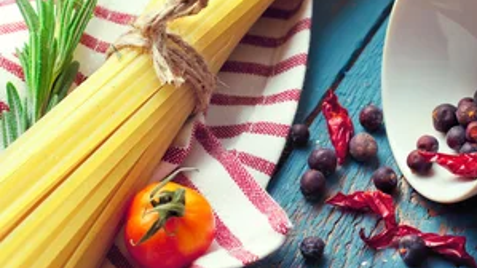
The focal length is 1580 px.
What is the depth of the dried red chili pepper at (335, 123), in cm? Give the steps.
Endpoints: (329, 91), (348, 156)
True span ≈ 2.3 cm
Span in the image = sqrt((348 - 329)^2 + (156 - 91)^2) = 68 px
Depth = focal length * true span / span in the image = 1580 * 2.3 / 68 = 53.4 cm
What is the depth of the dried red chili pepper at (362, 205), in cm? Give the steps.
Endpoints: (327, 200), (396, 223)
True span ≈ 2.4 cm
Span in the image = sqrt((396 - 327)^2 + (223 - 200)^2) = 73 px
Depth = focal length * true span / span in the image = 1580 * 2.4 / 73 = 51.9 cm
